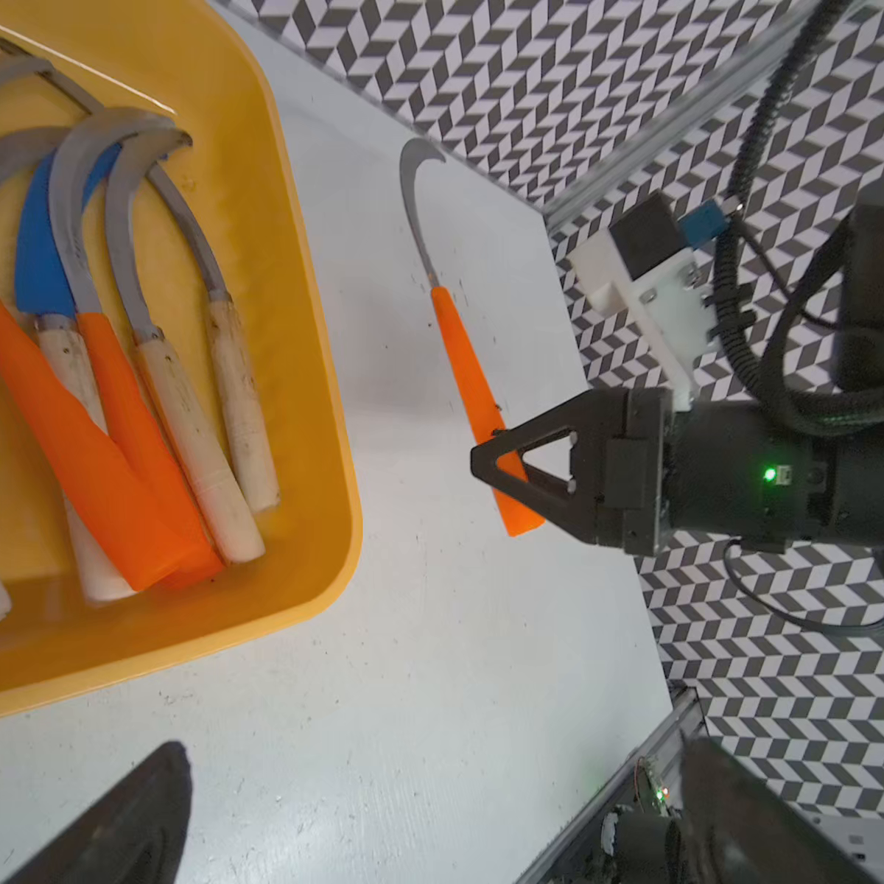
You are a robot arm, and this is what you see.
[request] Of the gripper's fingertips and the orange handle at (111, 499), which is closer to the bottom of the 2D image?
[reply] the gripper's fingertips
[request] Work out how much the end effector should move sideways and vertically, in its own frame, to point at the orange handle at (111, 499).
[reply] left: 12.9 cm and down: 2.7 cm
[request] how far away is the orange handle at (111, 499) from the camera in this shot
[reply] around 22.4 cm
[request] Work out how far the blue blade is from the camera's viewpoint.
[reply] around 25.6 cm
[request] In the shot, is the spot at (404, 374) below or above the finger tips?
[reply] above
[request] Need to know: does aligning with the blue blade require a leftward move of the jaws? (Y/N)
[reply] Y
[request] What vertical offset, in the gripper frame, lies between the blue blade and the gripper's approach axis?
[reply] up: 4.8 cm
